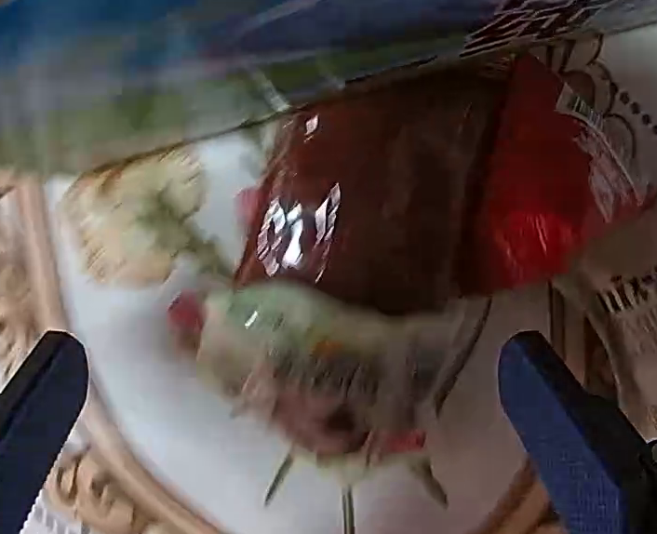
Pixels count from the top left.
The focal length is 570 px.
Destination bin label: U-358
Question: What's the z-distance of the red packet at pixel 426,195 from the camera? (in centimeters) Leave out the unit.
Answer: 14.4

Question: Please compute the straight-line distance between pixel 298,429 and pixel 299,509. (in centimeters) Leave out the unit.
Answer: 2.5

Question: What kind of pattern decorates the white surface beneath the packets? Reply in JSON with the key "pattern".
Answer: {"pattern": "floral"}

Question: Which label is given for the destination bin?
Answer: The destination bin's label is U-358.

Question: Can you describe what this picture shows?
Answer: A blurry close-up shows several shiny packets, one of them brown and red, over a white surface with flowers and an ornate tan border, with two dark gripper fingers at the sides.

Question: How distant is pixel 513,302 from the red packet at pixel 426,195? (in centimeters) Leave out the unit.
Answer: 3.8

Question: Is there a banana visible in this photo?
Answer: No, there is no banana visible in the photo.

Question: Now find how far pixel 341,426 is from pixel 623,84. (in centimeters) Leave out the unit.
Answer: 12.2

